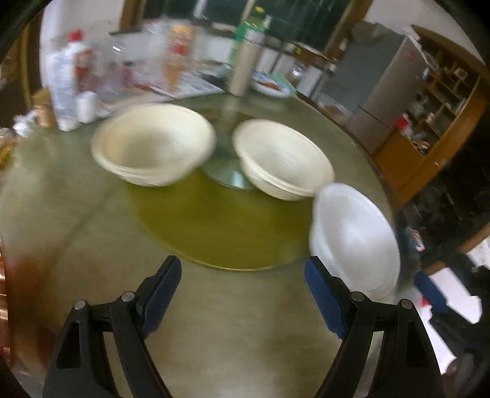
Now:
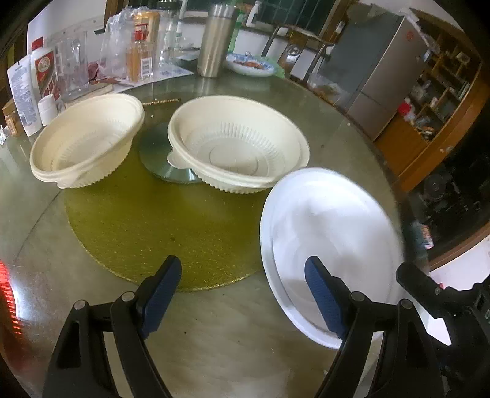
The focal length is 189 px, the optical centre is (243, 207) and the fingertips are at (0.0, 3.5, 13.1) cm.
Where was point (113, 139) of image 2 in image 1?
[180, 147]
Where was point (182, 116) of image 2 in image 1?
[242, 135]
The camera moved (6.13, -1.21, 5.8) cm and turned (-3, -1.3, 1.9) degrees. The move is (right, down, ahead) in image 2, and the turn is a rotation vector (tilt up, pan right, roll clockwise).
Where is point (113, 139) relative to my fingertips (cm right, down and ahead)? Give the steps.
Same point in image 1: (180, 147)
Lens distortion: too large to triangulate
Estimated depth ≈ 18.4 cm
Right of the camera ≈ -16.2 cm
Down from the camera ≈ -8.4 cm
Offset = (right, down, depth) - fingertips = (-16.2, -8.4, 18.4) - (0.0, 3.5, 13.1) = (-16.2, -11.9, 5.3) cm
Between the fingers? no
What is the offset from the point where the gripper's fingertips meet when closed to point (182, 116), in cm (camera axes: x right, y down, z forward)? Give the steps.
Same point in image 1: (242, 135)
Lens distortion: too large to triangulate
Estimated depth ≈ 17.1 cm
Right of the camera ≈ -6.2 cm
Down from the camera ≈ -9.3 cm
Offset = (right, down, depth) - fingertips = (-6.2, -9.3, 17.1) - (0.0, 3.5, 13.1) = (-6.2, -12.8, 4.0) cm
Between the fingers? no
